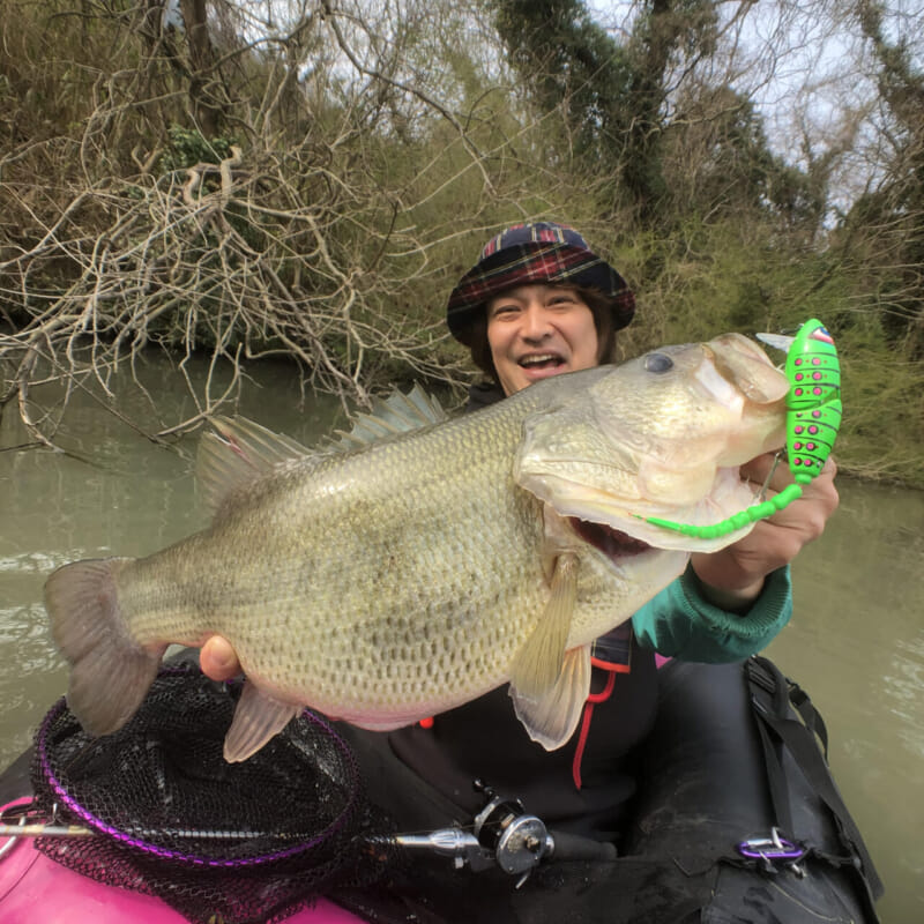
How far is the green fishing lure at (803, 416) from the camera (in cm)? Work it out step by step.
Opposite edges: (821, 321), (690, 537)
Real span: about 14.4 cm
Span in the image = sqrt((821 - 690)^2 + (537 - 321)^2) = 253 px
Focal length: about 810 px
Depth = focal length * real span / span in the image = 810 * 14.4 / 253 = 46.1 cm
